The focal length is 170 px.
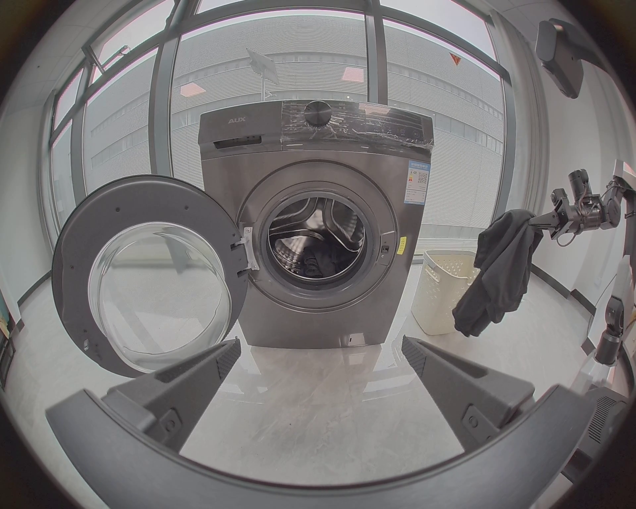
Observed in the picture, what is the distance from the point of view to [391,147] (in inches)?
13.57

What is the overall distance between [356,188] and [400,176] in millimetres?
118

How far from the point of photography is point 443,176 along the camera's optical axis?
3.697ft

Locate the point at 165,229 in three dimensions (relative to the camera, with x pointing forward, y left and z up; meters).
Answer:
(0.252, 0.281, 0.046)

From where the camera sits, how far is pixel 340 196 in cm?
40.3

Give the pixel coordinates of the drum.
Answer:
(318, 241)

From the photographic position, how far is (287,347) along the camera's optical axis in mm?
654

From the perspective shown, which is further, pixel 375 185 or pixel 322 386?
pixel 322 386

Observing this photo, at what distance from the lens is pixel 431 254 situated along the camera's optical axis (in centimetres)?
75.7

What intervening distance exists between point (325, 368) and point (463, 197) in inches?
67.05

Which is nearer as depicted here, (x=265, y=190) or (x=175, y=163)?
(x=265, y=190)

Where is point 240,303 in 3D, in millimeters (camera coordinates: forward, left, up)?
(447, 215, -139)

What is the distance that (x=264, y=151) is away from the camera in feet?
1.147

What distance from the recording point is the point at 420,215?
424 millimetres

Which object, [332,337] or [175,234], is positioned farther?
[332,337]

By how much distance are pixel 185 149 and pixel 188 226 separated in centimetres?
117.1

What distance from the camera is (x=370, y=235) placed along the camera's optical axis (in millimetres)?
450

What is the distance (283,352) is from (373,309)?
1.356 feet
